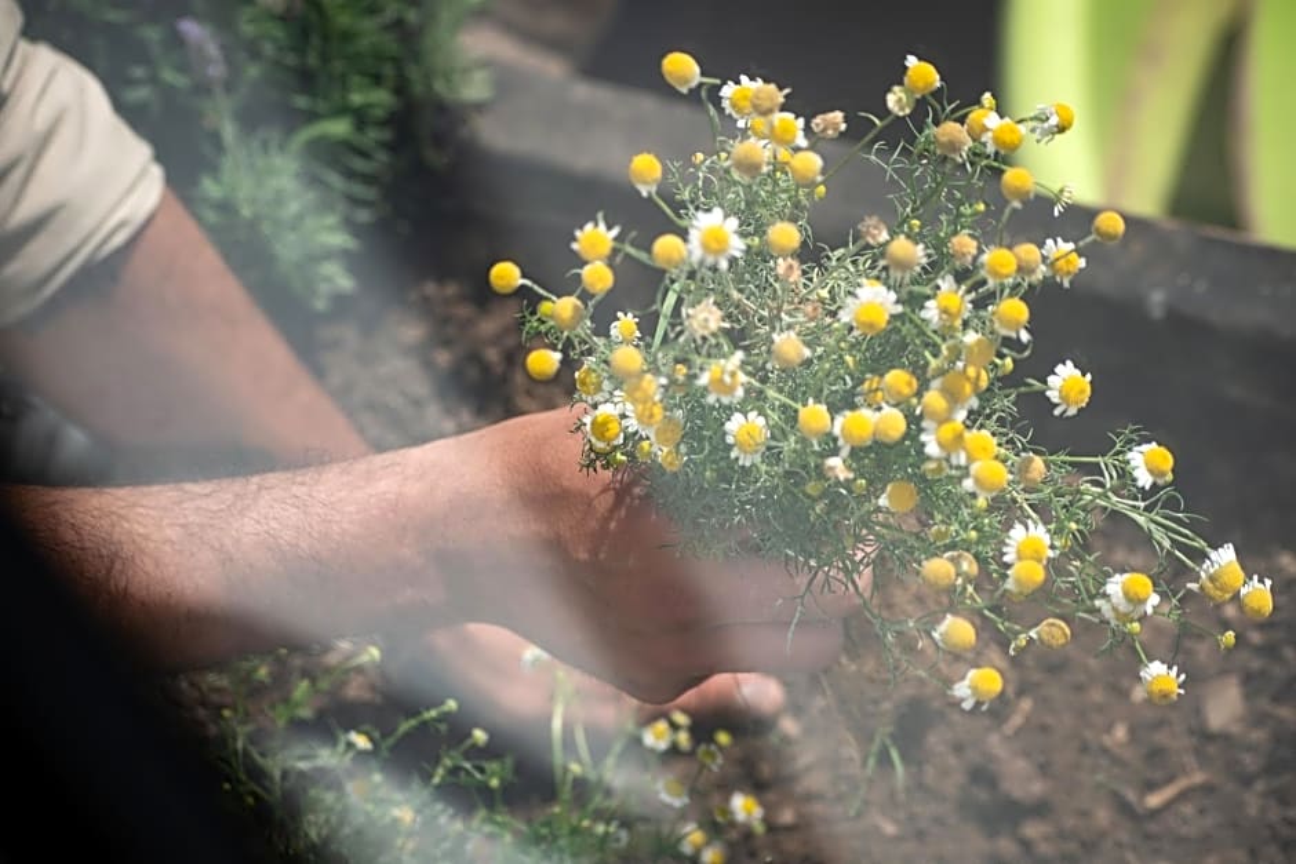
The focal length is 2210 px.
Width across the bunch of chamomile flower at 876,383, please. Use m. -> 0.230 m
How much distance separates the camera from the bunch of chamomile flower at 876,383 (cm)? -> 64.5 cm
